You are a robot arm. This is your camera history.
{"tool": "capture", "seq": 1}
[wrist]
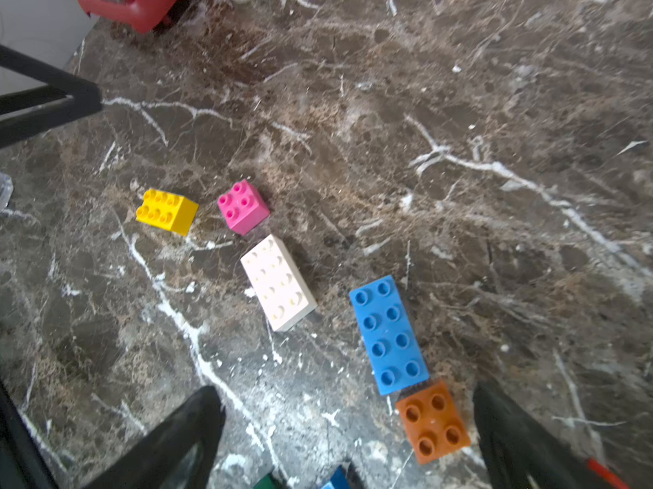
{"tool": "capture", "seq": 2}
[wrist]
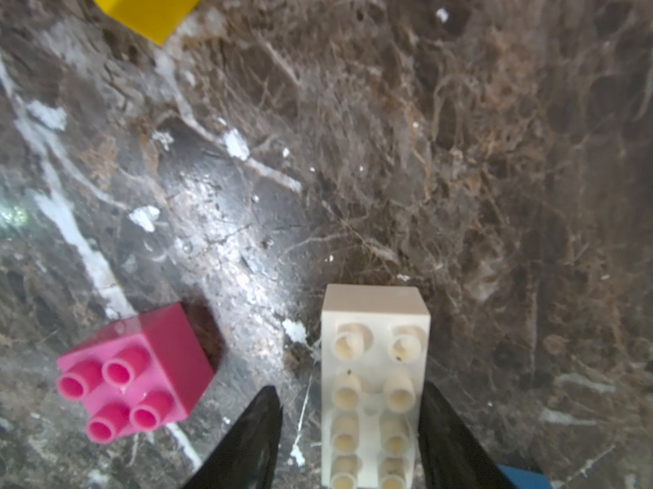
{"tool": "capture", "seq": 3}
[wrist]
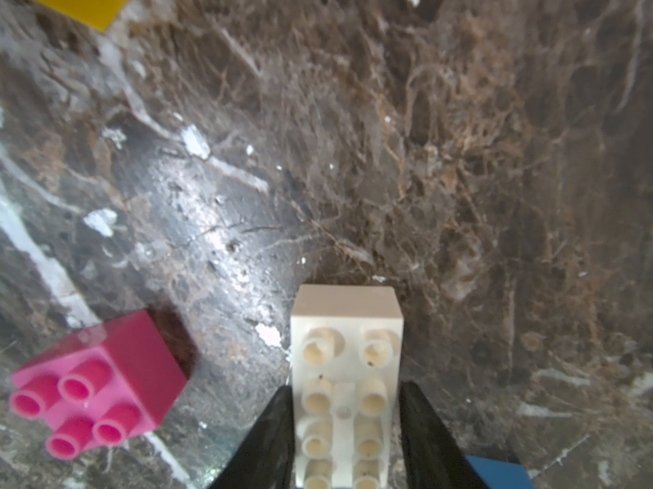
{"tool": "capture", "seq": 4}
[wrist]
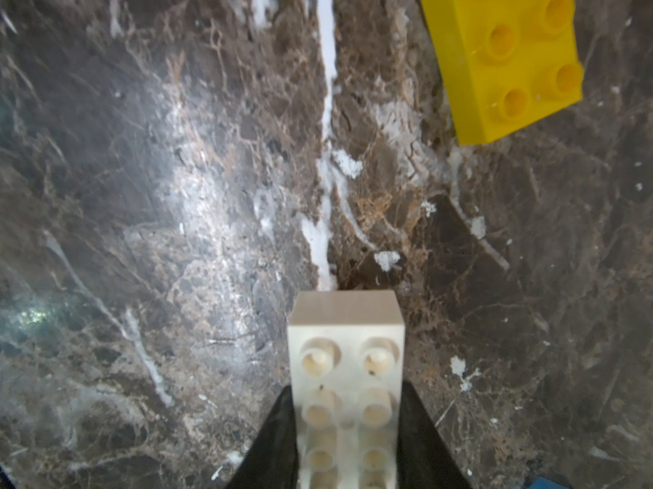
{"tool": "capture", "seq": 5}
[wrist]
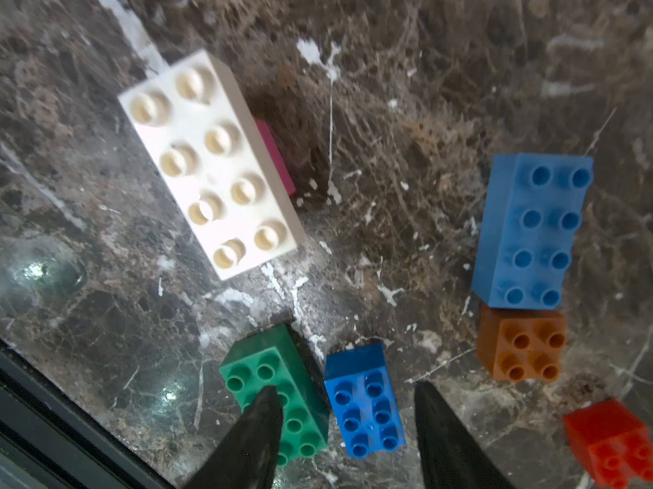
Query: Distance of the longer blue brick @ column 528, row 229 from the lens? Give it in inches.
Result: 4.2 inches
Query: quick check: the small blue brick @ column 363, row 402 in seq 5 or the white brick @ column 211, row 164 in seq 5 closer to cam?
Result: The white brick
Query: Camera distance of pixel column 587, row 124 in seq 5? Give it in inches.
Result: 4.6 inches
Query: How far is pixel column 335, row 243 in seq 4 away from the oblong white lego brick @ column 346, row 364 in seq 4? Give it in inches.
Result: 1.8 inches
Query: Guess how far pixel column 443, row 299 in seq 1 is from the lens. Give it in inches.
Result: 7.4 inches
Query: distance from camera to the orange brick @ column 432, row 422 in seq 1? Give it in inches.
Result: 6.0 inches
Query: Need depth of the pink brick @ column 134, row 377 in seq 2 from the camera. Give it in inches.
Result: 3.4 inches
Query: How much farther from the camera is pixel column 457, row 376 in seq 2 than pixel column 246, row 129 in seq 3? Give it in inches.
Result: 0.8 inches
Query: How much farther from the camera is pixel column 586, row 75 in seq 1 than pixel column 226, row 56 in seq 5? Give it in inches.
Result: 2.8 inches
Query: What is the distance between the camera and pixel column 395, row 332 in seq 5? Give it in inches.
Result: 5.8 inches
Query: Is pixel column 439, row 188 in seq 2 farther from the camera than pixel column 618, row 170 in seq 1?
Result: No
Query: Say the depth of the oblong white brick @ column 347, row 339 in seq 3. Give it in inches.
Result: 3.0 inches
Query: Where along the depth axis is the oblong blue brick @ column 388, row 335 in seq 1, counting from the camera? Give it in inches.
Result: 6.9 inches
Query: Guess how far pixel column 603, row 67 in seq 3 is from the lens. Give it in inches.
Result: 2.8 inches
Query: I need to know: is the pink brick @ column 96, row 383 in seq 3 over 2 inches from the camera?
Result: Yes
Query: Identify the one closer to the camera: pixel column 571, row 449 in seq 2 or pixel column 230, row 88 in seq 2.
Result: Pixel column 230, row 88 in seq 2
